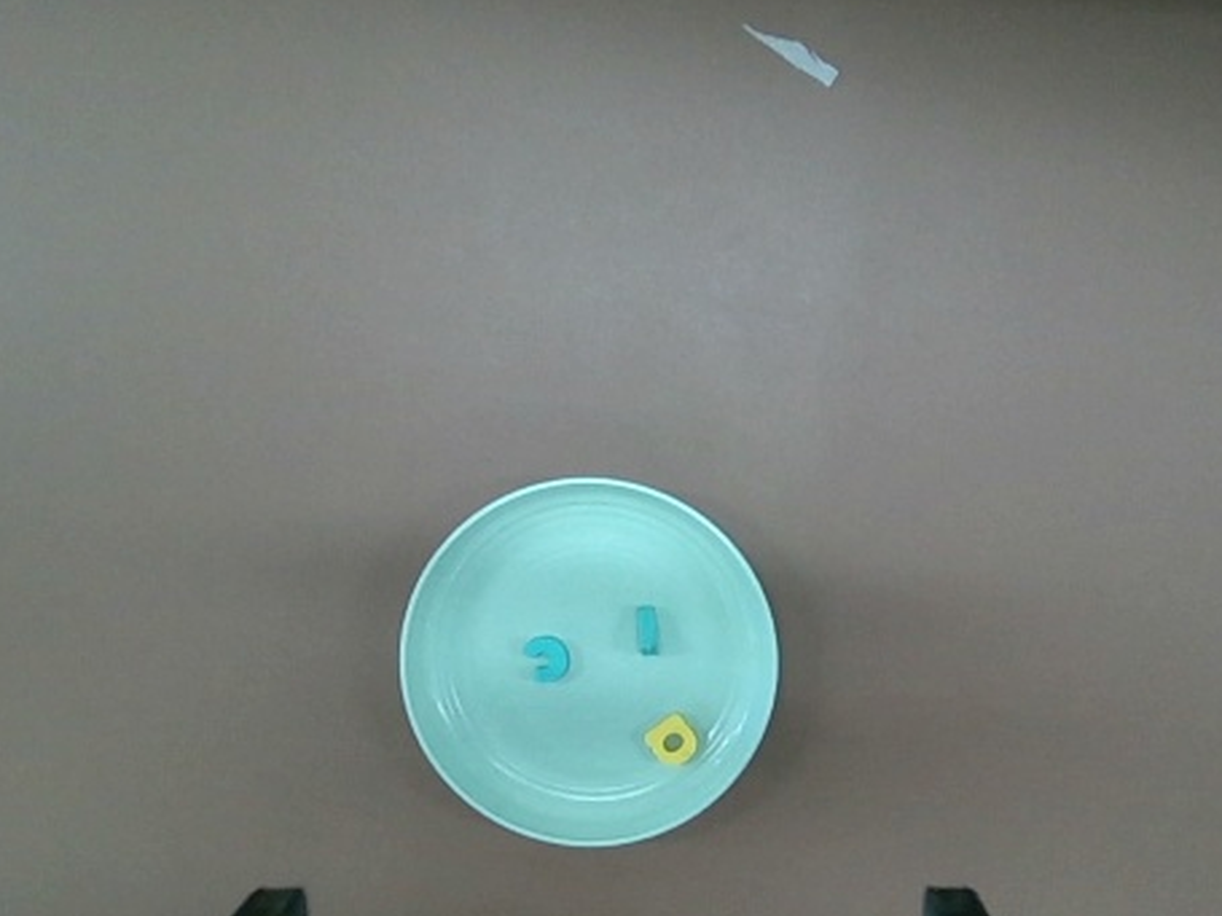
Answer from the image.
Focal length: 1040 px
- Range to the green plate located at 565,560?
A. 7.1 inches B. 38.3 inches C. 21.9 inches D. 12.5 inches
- C.
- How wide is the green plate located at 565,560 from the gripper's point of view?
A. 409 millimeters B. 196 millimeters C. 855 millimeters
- B.
